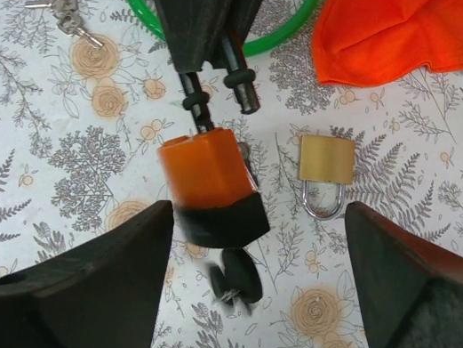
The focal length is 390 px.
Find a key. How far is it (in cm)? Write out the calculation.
Location: (62, 3)
Edges: (27, 1), (77, 1)
Apparent size = 77 − 27 = 50 px
Actual size ≈ 4.1 cm
Depth = focal length × actual size / apparent size = 390 × 4.1 / 50 = 32.0 cm
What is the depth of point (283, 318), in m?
0.325
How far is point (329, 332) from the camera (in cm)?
32.9
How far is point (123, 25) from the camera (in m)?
0.333
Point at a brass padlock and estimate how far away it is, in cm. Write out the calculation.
Location: (327, 151)
Edges: (323, 219), (328, 136)
Apparent size = √((328 − 323)² + (219 − 136)²) = 83 px
Actual size ≈ 7.3 cm
Depth = focal length × actual size / apparent size = 390 × 7.3 / 83 = 34.3 cm
